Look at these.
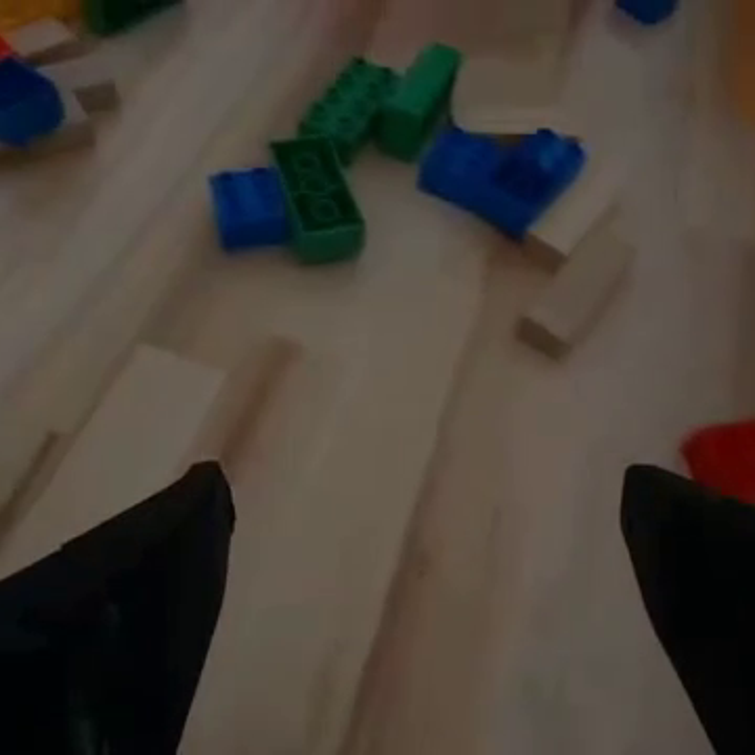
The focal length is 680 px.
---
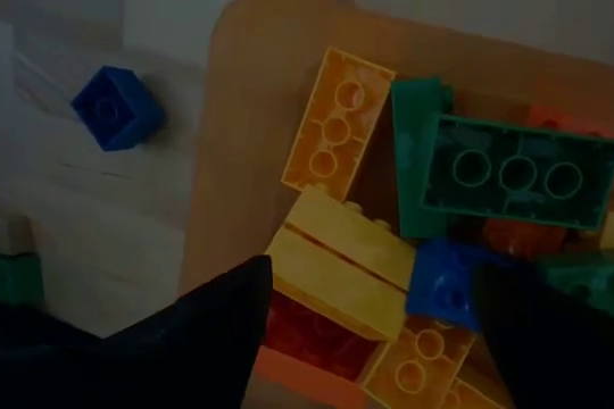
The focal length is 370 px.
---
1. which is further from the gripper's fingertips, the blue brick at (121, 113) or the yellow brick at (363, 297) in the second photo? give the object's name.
blue brick
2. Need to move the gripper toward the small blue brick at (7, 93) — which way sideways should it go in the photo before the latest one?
left
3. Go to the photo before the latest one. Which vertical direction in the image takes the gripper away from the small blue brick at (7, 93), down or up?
down
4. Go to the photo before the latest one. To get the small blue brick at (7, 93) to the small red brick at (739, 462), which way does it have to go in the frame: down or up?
down
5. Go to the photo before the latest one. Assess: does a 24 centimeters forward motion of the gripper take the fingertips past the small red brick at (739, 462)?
yes
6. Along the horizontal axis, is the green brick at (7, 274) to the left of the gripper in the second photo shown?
yes
